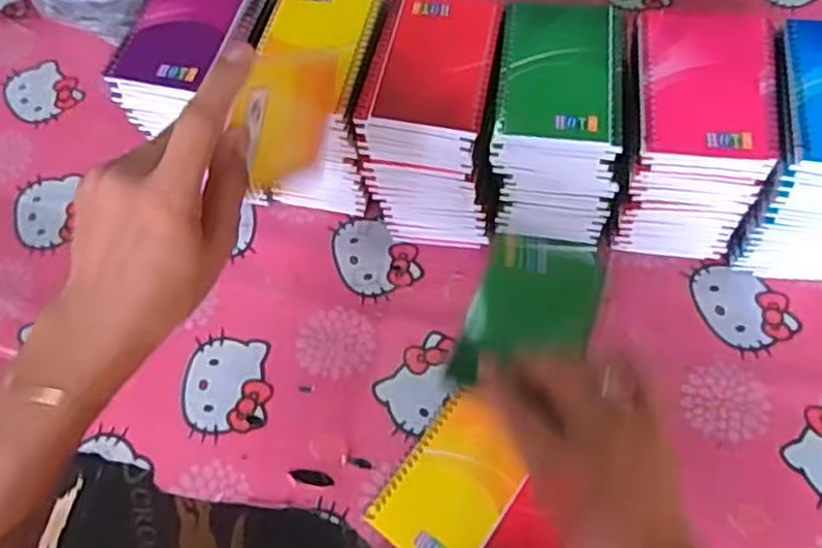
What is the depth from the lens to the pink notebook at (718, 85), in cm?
52.1
